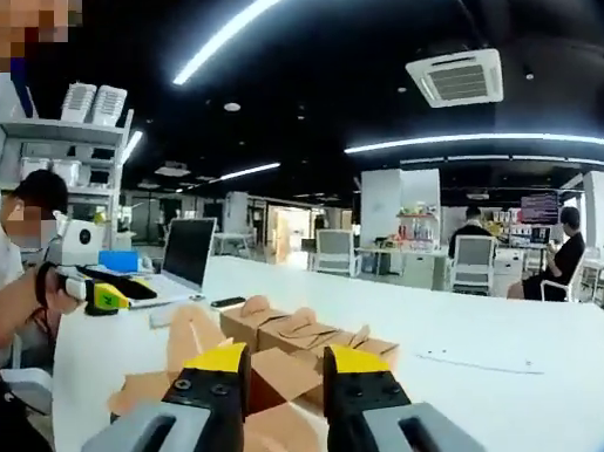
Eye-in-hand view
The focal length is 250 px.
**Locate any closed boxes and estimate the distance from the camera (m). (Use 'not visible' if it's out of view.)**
column 300, row 333, 0.3 m

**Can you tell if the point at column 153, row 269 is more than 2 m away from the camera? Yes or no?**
no

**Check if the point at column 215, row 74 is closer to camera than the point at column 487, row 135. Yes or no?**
yes

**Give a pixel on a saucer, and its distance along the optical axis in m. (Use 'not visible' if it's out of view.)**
not visible

